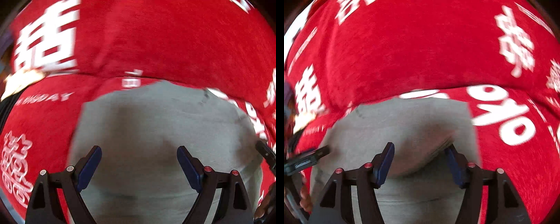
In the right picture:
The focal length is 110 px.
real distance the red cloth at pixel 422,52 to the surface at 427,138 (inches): 7.0
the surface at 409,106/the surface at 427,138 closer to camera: surface at 427,138
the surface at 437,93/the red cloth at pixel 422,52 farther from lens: surface at 437,93
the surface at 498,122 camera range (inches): 6.4
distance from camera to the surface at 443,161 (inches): 5.2
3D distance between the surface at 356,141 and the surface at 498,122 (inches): 11.7
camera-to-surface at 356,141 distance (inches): 7.9
